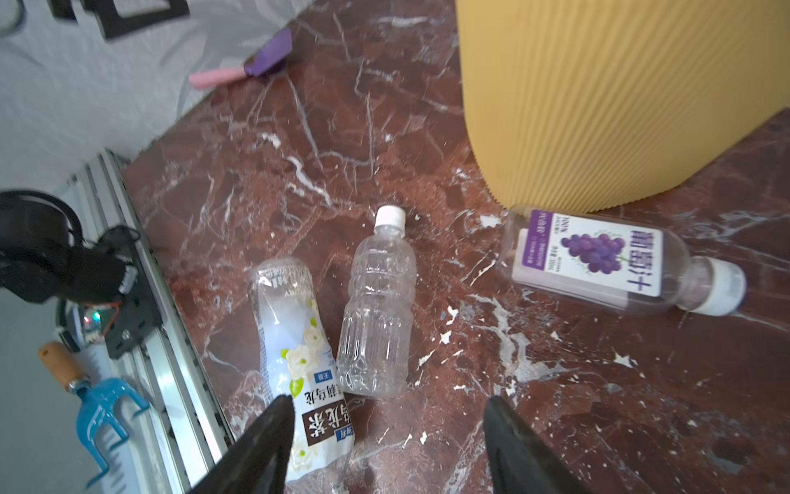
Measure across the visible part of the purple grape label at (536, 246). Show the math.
Actual size: about 5.0 cm
Endpoints: (532, 267), (543, 211)
Size in the image = sqrt((543 - 532)^2 + (267 - 211)^2) = 57 px
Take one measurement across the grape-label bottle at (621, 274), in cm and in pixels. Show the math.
Actual size: about 6.6 cm
Endpoints: (614, 309), (632, 223)
Size in the image = sqrt((632 - 614)^2 + (309 - 223)^2) = 88 px
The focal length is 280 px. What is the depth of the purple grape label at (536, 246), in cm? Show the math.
Distance from the camera = focal length * actual size / size in the image = 280 * 5.0 / 57 = 24.6 cm
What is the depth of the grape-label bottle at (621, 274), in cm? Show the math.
Distance from the camera = focal length * actual size / size in the image = 280 * 6.6 / 88 = 21.0 cm
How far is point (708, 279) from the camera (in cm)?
19.9
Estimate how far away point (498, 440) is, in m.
0.08
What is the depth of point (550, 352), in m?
0.24
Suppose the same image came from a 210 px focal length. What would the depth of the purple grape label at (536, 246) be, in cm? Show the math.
Distance from the camera = focal length * actual size / size in the image = 210 * 5.0 / 57 = 18.4 cm
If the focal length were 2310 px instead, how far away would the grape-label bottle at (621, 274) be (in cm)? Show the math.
Distance from the camera = focal length * actual size / size in the image = 2310 * 6.6 / 88 = 173.2 cm
